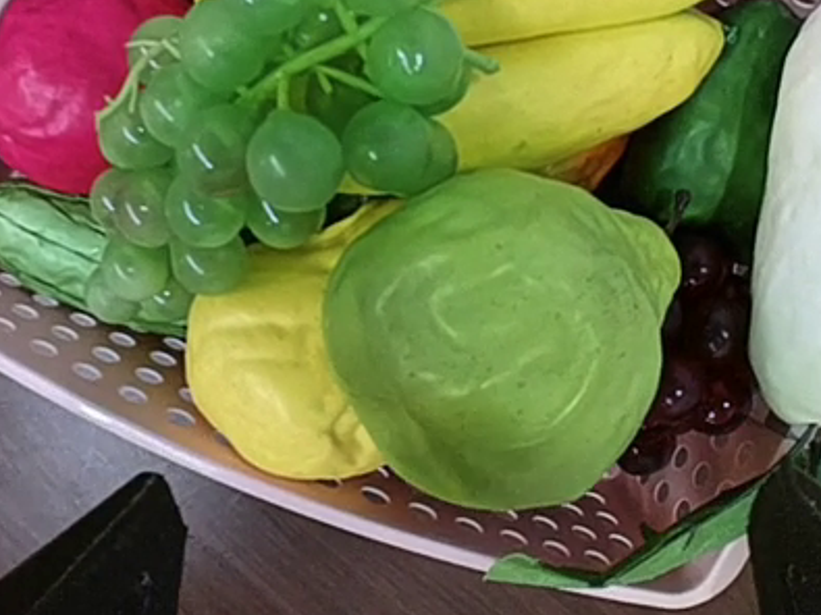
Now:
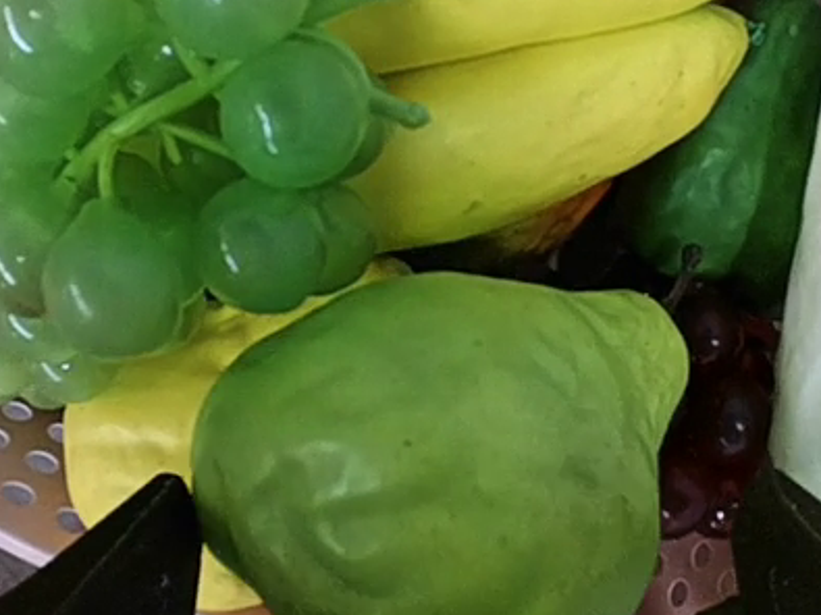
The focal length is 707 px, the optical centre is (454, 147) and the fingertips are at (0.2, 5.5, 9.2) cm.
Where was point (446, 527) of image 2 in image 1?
[522, 305]
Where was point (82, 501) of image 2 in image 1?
[208, 379]
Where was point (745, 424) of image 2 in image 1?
[728, 333]
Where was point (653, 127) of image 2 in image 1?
[651, 96]
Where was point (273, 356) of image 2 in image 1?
[396, 216]
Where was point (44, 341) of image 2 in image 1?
[214, 223]
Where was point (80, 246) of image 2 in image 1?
[274, 133]
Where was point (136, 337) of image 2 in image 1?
[309, 194]
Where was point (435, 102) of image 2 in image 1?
[496, 69]
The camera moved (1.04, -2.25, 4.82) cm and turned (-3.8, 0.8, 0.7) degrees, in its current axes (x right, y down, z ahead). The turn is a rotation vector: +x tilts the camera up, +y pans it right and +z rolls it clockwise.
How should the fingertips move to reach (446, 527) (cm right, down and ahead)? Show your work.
In image 1: (522, 305)
Lens distortion: too large to triangulate
Depth by eye ≈ 6.8 cm
Right of the camera ≈ -0.1 cm
Down from the camera ≈ 4.1 cm
Offset = (right, down, depth) − fingertips = (-0.1, 4.1, 6.8) − (0.2, 5.5, 9.2) = (-0.3, -1.4, -2.4) cm
Between the fingers? no
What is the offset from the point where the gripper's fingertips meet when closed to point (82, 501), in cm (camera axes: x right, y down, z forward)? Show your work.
In image 1: (208, 379)
Lens distortion: too large to triangulate
Depth by eye ≈ 11.4 cm
Right of the camera ≈ -7.4 cm
Down from the camera ≈ 7.0 cm
Offset = (right, down, depth) − fingertips = (-7.4, 7.0, 11.4) − (0.2, 5.5, 9.2) = (-7.6, 1.5, 2.2) cm
Between the fingers? no
